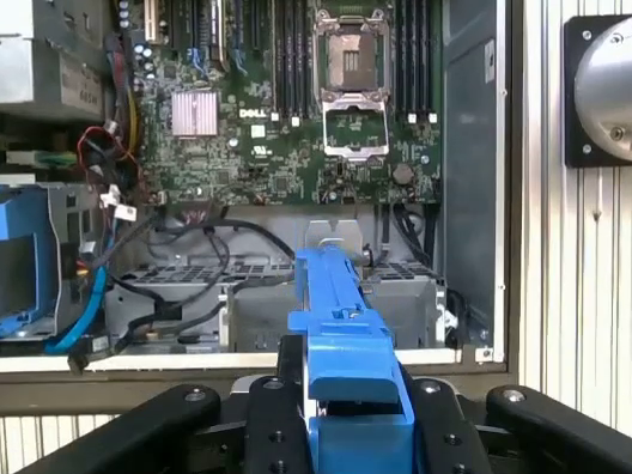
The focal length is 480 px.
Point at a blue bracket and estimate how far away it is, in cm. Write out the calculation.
Position in the image: (353, 368)
Opposite edges: (306, 372), (395, 356)
Size in the image = sqrt((395 - 306)^2 + (372 - 356)^2) = 90 px
True size: about 2.1 cm
Distance from the camera = focal length * true size / size in the image = 480 * 2.1 / 90 = 11.2 cm
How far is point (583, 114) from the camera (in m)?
0.508
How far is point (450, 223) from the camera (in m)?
0.477
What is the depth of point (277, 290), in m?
0.398
